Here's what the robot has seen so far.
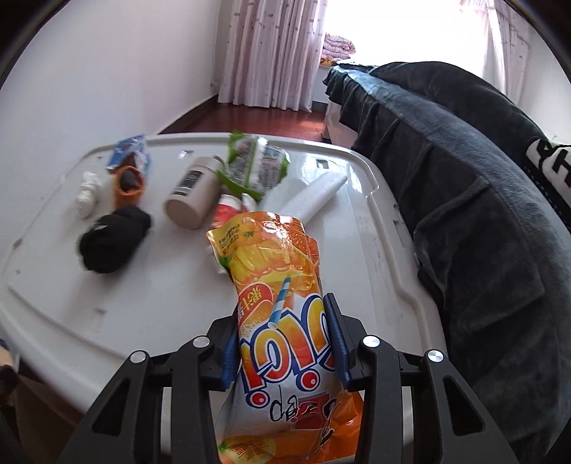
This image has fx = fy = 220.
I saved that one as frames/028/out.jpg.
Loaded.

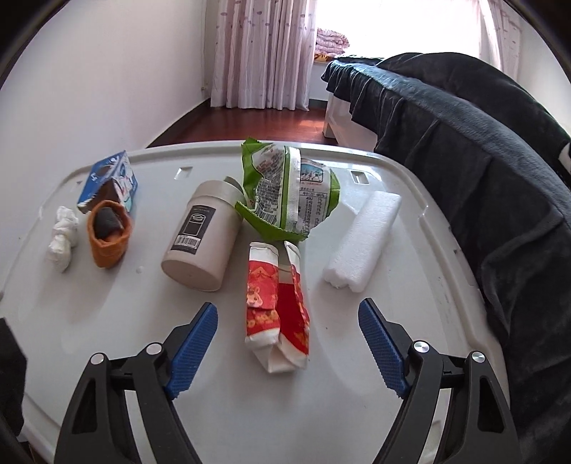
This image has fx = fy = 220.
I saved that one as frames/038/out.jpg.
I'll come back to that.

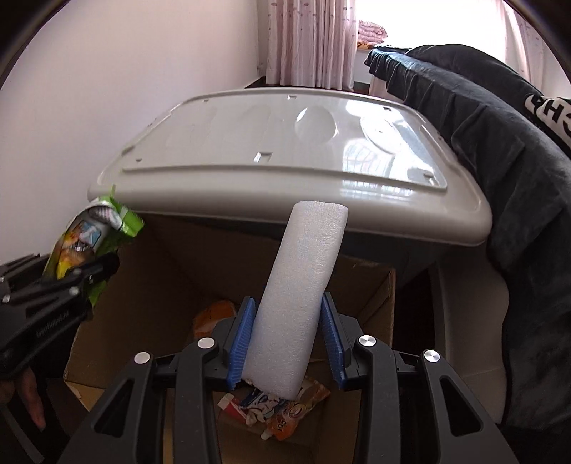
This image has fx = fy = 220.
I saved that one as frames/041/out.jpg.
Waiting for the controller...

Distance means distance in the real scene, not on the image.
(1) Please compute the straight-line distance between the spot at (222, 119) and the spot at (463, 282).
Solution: That's roughly 55.0 centimetres.
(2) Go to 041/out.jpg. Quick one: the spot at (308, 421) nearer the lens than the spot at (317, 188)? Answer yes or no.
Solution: no
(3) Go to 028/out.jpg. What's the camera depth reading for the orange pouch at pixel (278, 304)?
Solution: Its depth is about 9.6 centimetres.
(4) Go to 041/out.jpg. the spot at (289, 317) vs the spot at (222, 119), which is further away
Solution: Probably the spot at (222, 119).
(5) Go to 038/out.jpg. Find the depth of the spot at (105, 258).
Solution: It's 14.0 centimetres away.
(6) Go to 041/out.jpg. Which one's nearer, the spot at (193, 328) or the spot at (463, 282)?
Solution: It looks like the spot at (463, 282) is nearer.
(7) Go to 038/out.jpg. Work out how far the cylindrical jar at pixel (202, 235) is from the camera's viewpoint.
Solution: 13.6 centimetres or so.
